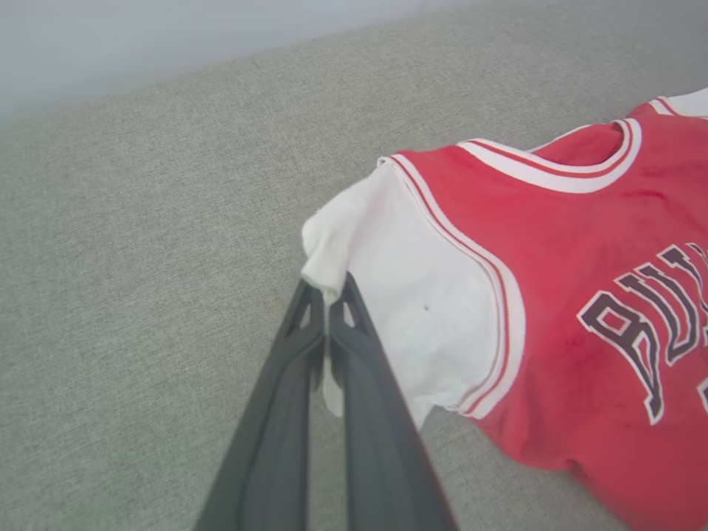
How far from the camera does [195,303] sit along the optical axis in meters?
0.204

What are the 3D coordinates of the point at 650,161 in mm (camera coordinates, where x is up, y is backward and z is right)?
(74, -255, 212)

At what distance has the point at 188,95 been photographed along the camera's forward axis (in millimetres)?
282

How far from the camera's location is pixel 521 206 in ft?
0.764

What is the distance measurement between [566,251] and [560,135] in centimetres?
12.5

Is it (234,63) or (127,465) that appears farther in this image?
(234,63)

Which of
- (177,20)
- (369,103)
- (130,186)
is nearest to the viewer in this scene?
(130,186)

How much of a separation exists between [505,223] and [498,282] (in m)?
0.045

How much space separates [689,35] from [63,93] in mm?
718

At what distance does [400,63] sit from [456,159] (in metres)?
0.130

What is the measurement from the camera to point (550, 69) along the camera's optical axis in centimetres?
32.5

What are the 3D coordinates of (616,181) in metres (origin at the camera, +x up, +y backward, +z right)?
(0.058, -0.249, 0.181)

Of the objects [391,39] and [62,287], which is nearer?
[62,287]

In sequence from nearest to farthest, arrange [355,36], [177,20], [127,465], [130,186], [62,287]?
[127,465] < [62,287] < [130,186] < [355,36] < [177,20]

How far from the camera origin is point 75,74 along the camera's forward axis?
1.217 feet

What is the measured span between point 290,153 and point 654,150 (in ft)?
0.865

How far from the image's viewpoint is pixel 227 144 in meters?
0.257

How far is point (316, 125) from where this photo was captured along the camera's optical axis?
270 mm

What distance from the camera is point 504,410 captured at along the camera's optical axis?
7.18 inches

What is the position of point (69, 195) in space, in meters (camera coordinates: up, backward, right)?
(0.047, -0.230, -0.192)

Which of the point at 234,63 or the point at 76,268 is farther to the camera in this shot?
the point at 234,63

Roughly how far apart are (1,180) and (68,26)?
8.28 inches

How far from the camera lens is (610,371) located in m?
0.185
